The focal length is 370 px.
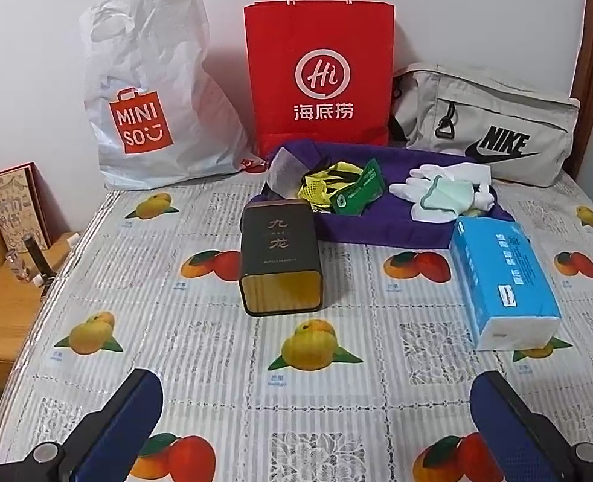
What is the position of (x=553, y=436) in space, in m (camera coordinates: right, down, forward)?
(0.062, 0.046, 0.064)

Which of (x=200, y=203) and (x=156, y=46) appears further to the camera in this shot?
(x=200, y=203)

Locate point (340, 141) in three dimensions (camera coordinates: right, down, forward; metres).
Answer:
(0.073, -0.170, 0.614)

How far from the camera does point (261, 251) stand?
366 millimetres

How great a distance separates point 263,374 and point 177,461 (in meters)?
0.11

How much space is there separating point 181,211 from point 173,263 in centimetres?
11.1

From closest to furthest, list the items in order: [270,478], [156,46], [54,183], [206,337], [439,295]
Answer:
1. [270,478]
2. [206,337]
3. [439,295]
4. [156,46]
5. [54,183]

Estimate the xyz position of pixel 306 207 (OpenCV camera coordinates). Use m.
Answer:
(0.011, -0.038, 0.421)

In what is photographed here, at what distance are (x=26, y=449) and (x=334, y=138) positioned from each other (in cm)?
61.5

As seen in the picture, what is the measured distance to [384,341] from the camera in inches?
13.78

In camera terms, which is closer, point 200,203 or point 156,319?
point 156,319

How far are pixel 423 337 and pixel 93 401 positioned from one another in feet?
1.11

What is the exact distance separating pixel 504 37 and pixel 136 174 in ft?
2.45

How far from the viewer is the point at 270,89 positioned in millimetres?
557

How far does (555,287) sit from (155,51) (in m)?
0.61

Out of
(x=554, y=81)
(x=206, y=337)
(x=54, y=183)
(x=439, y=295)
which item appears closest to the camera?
(x=206, y=337)

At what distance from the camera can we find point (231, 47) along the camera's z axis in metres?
0.61

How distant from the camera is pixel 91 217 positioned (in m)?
0.81

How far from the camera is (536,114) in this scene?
0.52 meters

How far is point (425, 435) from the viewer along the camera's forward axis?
0.27m

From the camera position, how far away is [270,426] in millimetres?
285

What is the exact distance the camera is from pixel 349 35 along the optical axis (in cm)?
49.9
